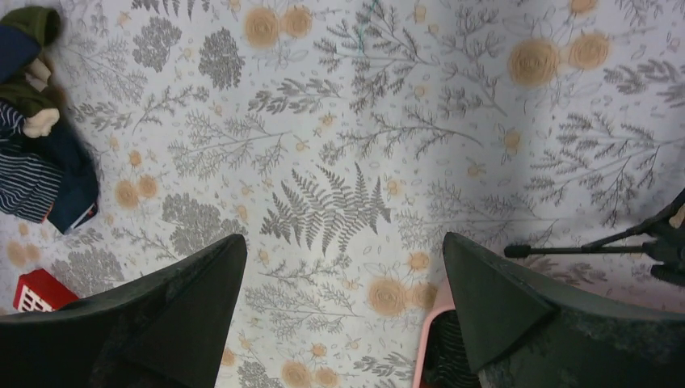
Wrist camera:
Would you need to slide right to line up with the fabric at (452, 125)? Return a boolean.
true
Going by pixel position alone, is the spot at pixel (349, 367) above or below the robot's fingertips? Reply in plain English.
The spot at pixel (349, 367) appears below the robot's fingertips in the photo.
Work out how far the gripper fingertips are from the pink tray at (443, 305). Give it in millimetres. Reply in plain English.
The pink tray lies roughly 171 millimetres from the fingertips.
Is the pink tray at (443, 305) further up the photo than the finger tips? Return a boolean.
False.
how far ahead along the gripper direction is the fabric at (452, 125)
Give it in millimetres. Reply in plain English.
The approach depth from the fingertips to the fabric at (452, 125) is about 178 millimetres.
